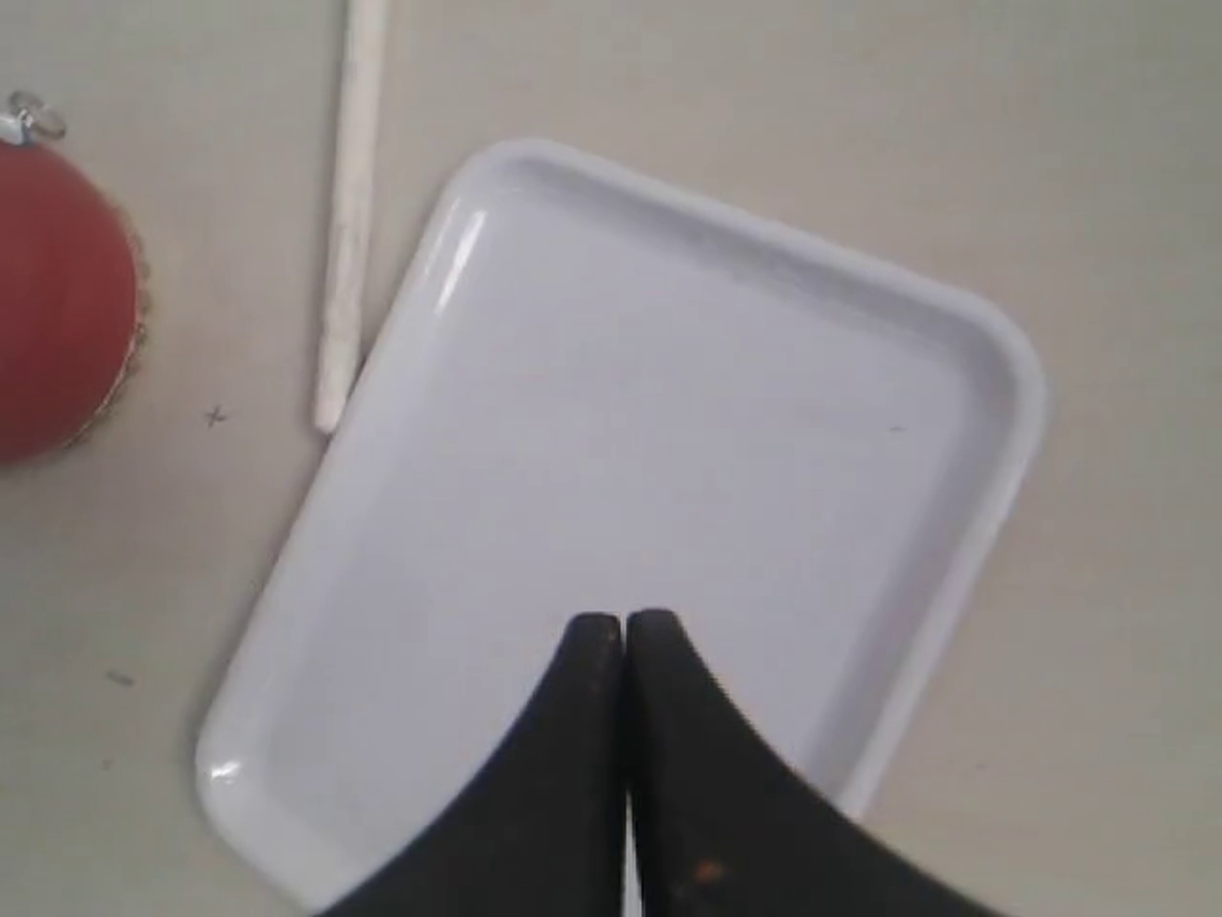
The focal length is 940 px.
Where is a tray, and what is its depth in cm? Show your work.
Pixel: (638, 396)
Opposite edges: (325, 459), (906, 722)
Size in the image = sqrt((906 - 325)^2 + (722 - 459)^2) = 638 px
Actual size ≈ 19.7 cm
Distance = focal length * actual size / size in the image = 940 * 19.7 / 638 = 29.0 cm
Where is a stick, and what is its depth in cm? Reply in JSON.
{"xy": [337, 383], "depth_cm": 32.6}
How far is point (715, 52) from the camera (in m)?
0.296
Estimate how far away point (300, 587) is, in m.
0.317
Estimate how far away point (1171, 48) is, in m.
0.253
